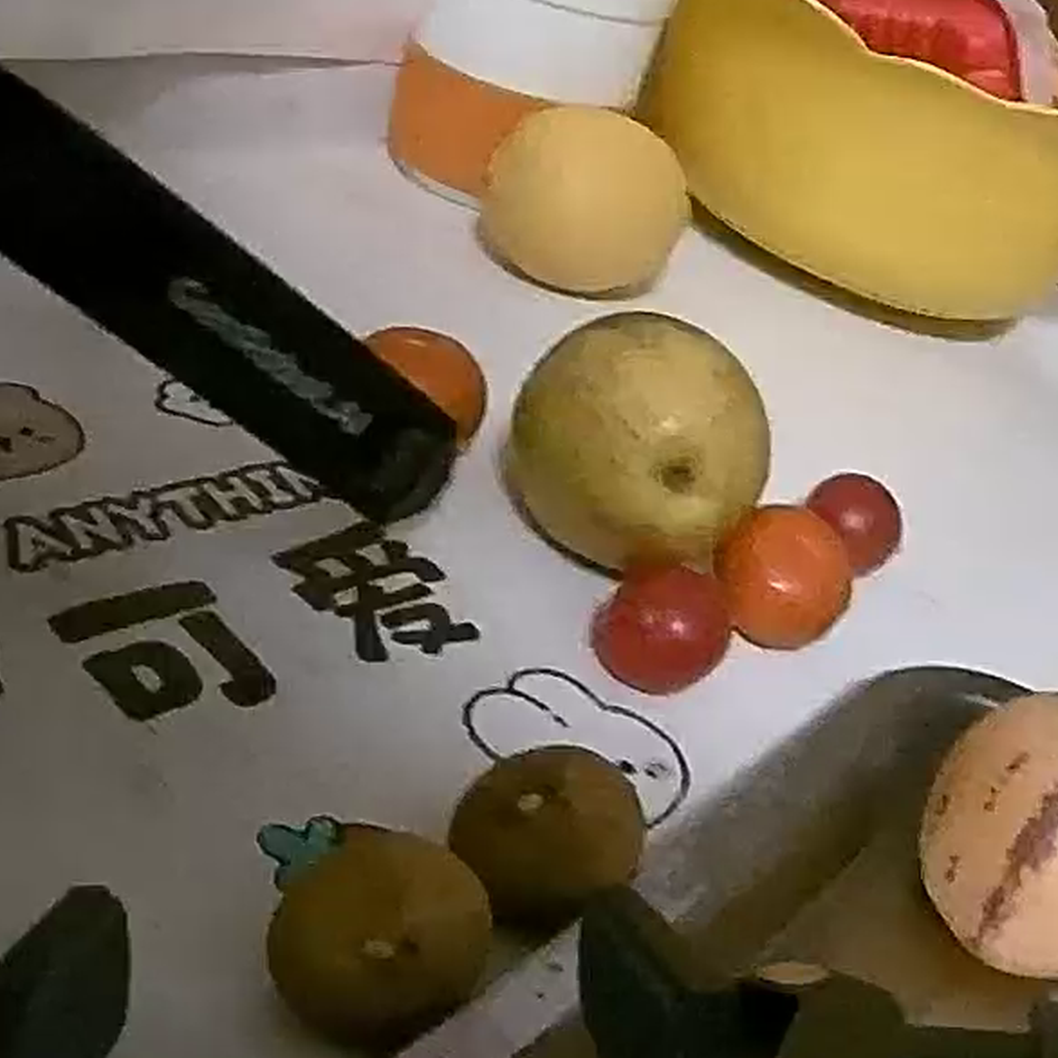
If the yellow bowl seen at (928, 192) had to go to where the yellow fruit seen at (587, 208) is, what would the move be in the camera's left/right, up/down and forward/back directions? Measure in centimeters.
Left by 11.8 cm, down by 1.9 cm and back by 2.3 cm
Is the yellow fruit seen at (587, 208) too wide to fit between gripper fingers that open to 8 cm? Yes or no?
No
